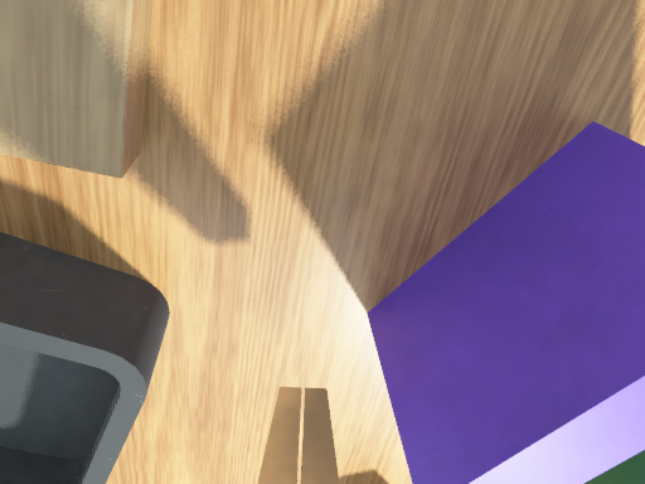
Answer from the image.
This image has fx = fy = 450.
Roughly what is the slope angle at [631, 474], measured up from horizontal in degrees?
approx. 90 degrees
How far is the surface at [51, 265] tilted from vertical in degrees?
approx. 0 degrees
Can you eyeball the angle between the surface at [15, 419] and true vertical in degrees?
approx. 90 degrees
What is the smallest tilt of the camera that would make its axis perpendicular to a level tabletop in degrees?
approx. 32 degrees
